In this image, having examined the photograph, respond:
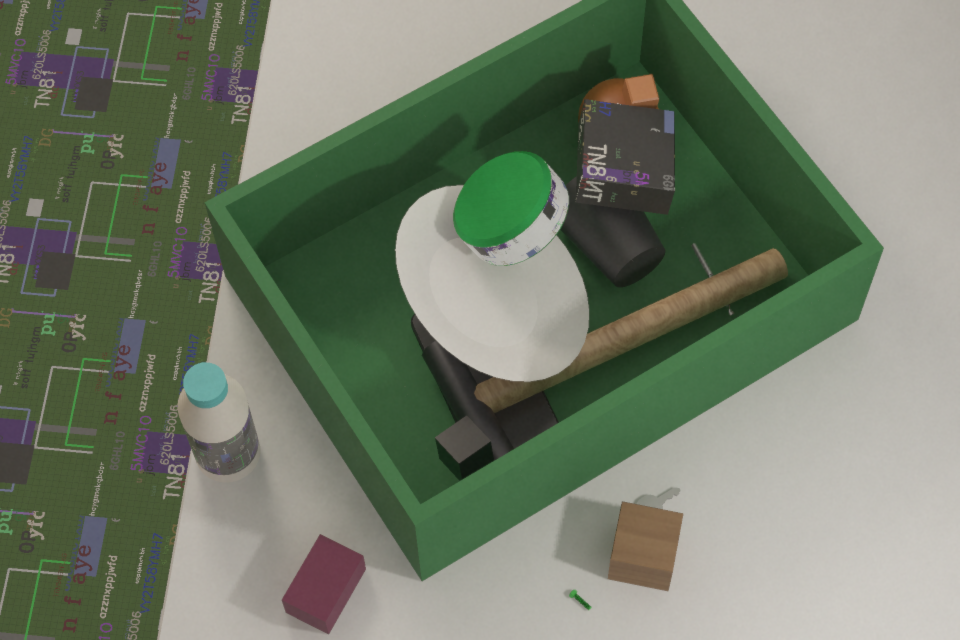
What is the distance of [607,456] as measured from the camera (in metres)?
1.50

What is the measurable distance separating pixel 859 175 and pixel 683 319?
210 mm

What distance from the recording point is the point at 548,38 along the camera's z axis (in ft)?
5.13

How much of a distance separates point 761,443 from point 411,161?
35.2 cm

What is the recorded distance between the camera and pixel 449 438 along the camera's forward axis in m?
1.47

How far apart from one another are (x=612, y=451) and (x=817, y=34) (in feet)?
1.42

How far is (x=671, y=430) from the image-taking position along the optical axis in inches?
60.45

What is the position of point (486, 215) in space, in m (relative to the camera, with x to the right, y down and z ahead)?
(0.005, -0.077, 1.496)

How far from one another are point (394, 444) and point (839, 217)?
37.4 centimetres

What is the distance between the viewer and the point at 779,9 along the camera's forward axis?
1706 mm

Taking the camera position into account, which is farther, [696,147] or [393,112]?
[696,147]

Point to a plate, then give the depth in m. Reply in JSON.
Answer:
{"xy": [489, 300], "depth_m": 1.523}

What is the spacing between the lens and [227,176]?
2.65 m

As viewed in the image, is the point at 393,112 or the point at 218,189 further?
the point at 218,189

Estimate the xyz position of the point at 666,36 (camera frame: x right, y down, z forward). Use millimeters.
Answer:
(148, -225, 1603)

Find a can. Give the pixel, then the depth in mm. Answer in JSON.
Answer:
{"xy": [511, 208], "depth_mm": 1485}

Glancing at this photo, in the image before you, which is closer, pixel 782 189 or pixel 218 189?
pixel 782 189

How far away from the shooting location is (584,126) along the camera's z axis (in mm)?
1547

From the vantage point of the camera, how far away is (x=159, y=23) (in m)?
2.75
